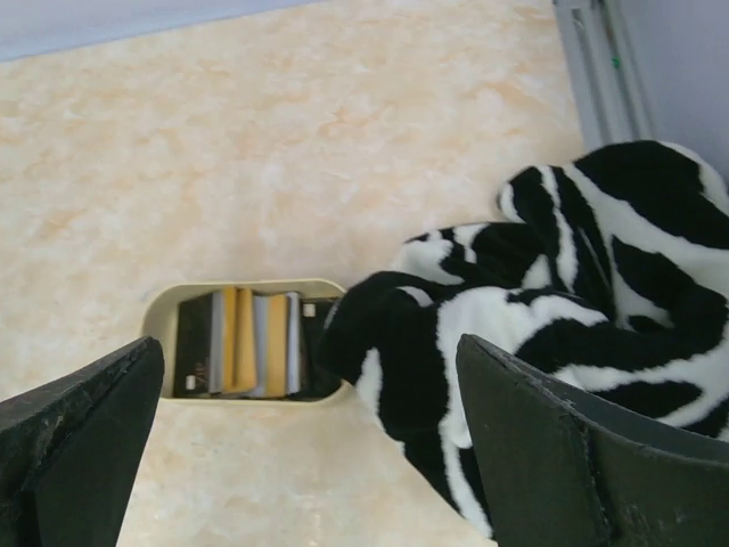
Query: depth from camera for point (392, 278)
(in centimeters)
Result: 39 centimeters
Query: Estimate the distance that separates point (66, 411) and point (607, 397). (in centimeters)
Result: 31 centimeters
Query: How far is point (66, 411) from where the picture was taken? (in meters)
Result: 0.09 meters
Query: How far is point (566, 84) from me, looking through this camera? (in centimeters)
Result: 49 centimeters
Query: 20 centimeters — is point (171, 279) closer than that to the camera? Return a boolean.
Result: False
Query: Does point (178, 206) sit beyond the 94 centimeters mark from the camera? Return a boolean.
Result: False
